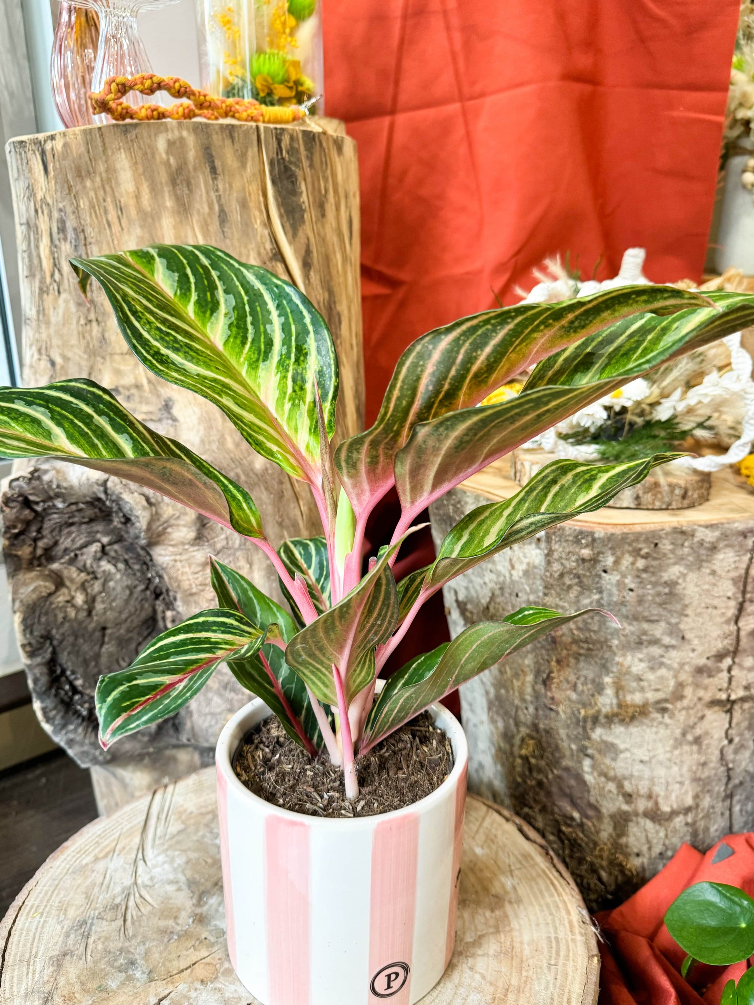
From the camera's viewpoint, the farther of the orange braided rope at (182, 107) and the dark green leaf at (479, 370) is the orange braided rope.
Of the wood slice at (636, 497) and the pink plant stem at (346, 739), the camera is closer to the pink plant stem.
